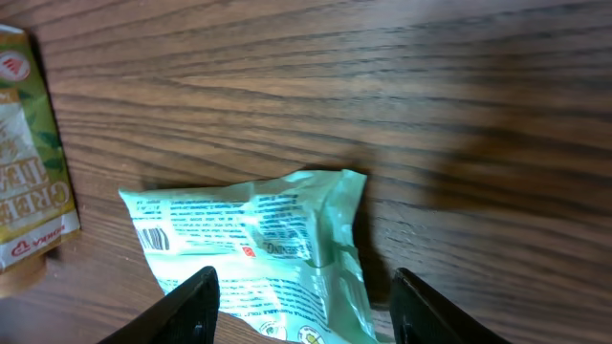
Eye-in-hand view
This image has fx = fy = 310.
Operator: Which side of the black barcode are the jaws on in the picture, left or right?
Robot: Right
Operator: Which way should the gripper move sideways to line up with the teal packet, left or right?
Robot: Left
Operator: If the gripper were moved 50 mm forward, would its fingertips pass beyond the teal packet?
Robot: Yes
